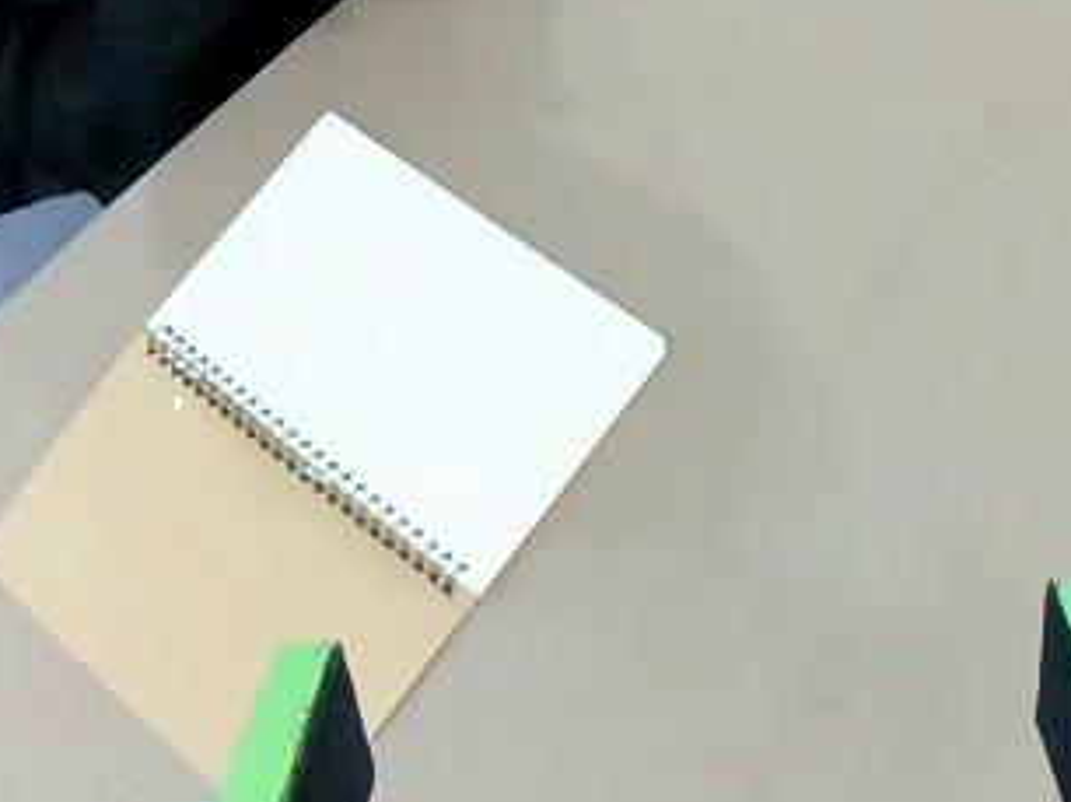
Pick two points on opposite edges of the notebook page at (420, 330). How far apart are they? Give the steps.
Actual span: about 13.3 cm
Endpoints: (320, 452), (502, 231)
Span in pixels = sqrt((502 - 320)^2 + (452 - 231)^2) = 286 px
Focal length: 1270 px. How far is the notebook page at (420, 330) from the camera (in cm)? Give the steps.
Distance = focal length * actual span / span in pixels = 1270 * 13.3 / 286 = 59.1 cm
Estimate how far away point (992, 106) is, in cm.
59.5
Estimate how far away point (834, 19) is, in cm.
61.9
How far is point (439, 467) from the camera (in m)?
0.556
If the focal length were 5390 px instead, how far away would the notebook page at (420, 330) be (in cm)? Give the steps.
Distance = focal length * actual span / span in pixels = 5390 * 13.3 / 286 = 250.7 cm
